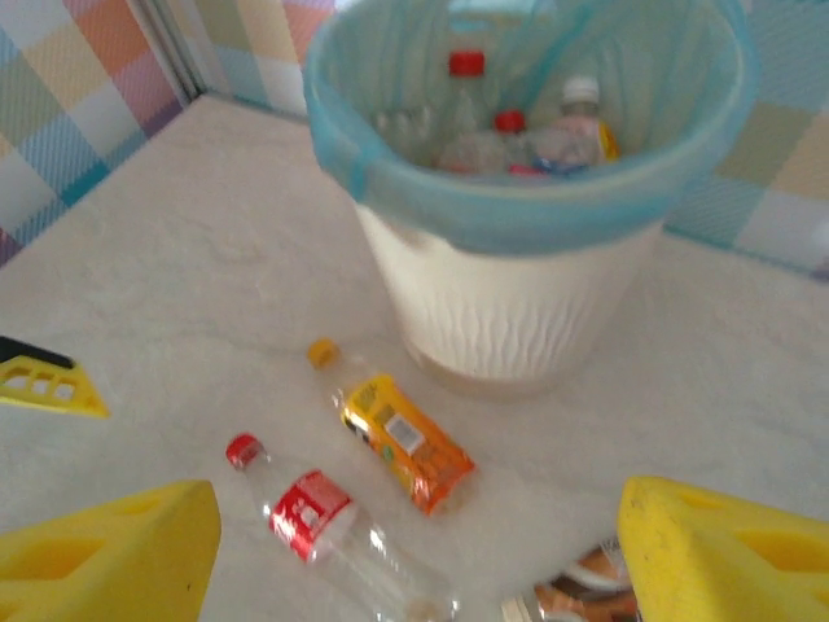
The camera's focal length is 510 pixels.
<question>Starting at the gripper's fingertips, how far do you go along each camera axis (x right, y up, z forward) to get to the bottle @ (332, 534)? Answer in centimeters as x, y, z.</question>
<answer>(-6.2, -14.2, 31.1)</answer>
